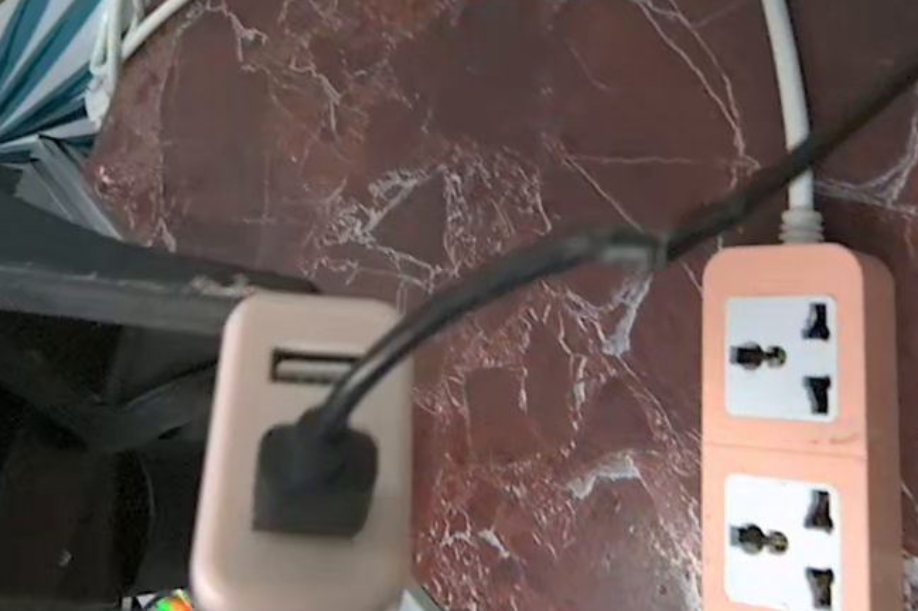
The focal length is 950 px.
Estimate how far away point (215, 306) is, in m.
0.14
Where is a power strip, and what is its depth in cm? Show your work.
Position in the image: (799, 458)
Opposite edges: (700, 549), (903, 549)
Size in pixels = 903 - 700 = 203 px
Actual size ≈ 5.6 cm
Depth = focal length · actual size / size in pixels = 950 · 5.6 / 203 = 26.2 cm
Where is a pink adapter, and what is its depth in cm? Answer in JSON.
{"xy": [304, 582], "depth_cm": 11.1}
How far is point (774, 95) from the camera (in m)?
0.33
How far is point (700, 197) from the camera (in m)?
0.34
